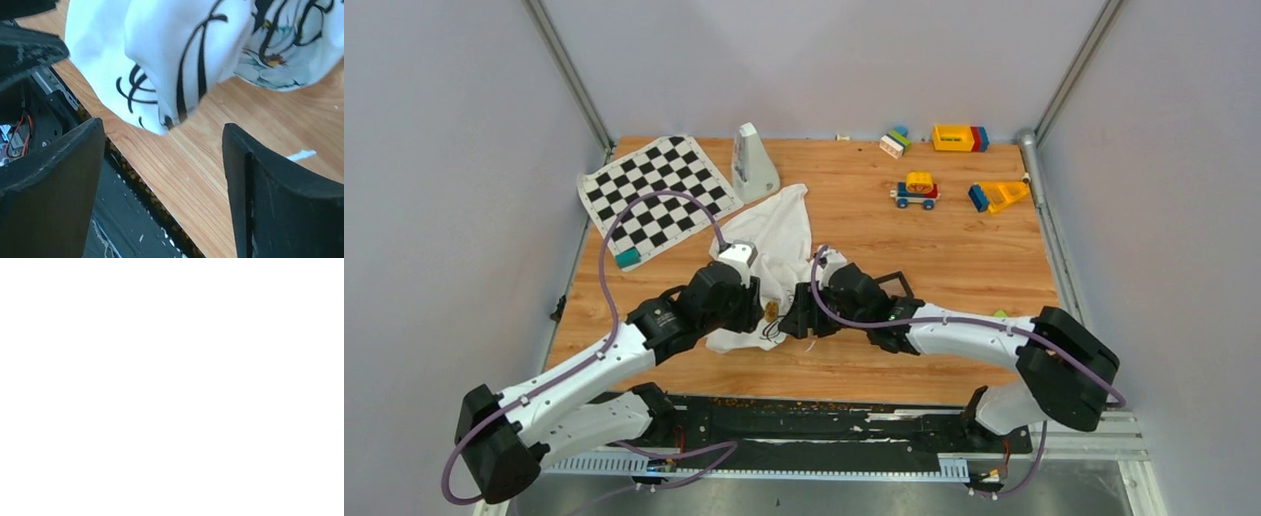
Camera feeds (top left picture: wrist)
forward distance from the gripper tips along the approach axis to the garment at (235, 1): 2.5 cm
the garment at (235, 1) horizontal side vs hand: right
